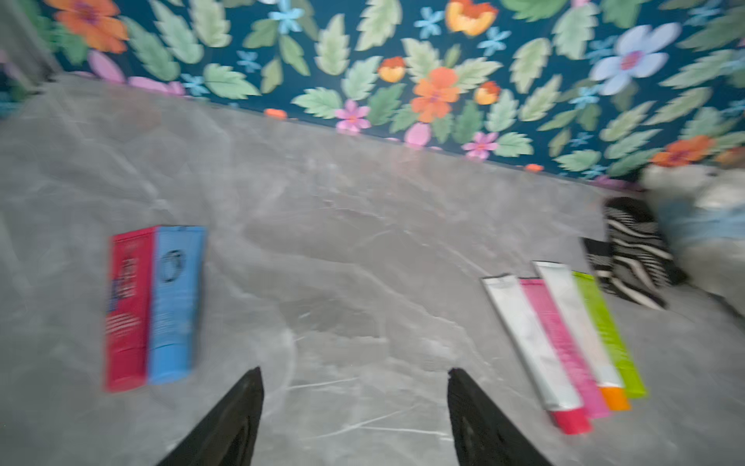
Q: From the camera's view, would pushing the green tube at 596,306 on its right side make it slide toward the red toothpaste tube at 128,314?
A: yes
Q: In a photo editor, should I drag the green tube at 596,306 right or left to bring it horizontally closer to the red toothpaste tube at 128,314?
A: left
Q: If an editor dragged the two together until they overlapped, respecting occlusion by depth, which of the green tube at 596,306 or the red toothpaste tube at 128,314 would stay fully visible?
A: the red toothpaste tube
Q: Calling sorted(objects, key=lambda o: o.y) on pixel coordinates with y pointing down, which is first, the blue tube at 179,241 or the red toothpaste tube at 128,314?
A: the blue tube
